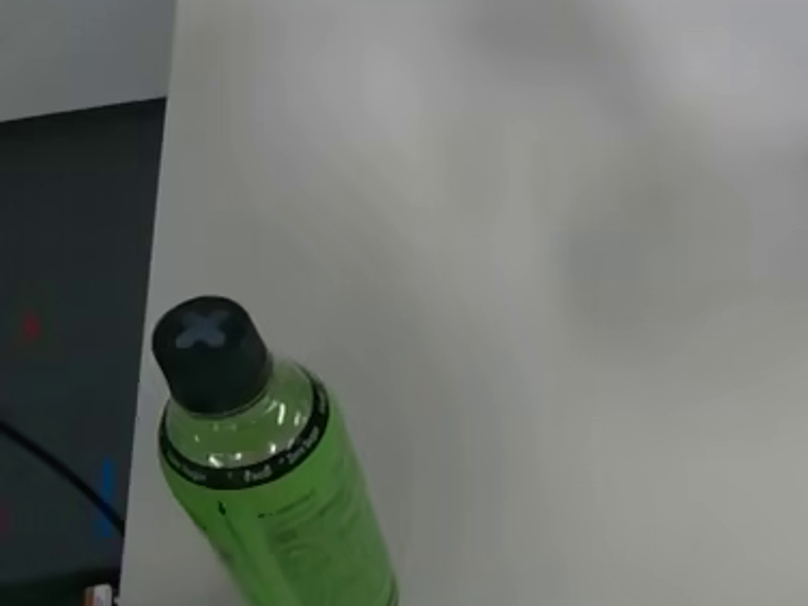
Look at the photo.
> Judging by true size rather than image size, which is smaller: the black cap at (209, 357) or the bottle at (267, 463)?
black cap
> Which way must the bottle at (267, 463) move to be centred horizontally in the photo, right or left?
right
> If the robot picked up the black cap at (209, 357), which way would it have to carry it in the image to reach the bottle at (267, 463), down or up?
down
